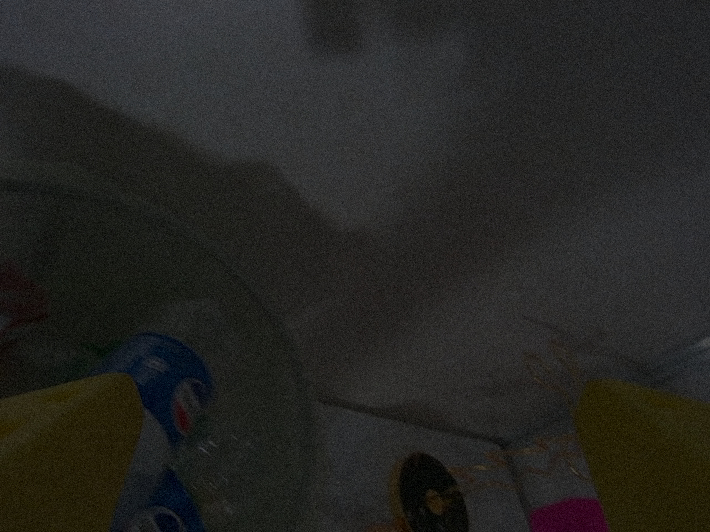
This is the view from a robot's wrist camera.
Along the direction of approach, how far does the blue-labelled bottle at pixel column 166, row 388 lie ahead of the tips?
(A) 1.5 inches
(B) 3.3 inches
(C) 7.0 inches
(B) 3.3 inches
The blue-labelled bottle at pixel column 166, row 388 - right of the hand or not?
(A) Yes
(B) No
(B) No
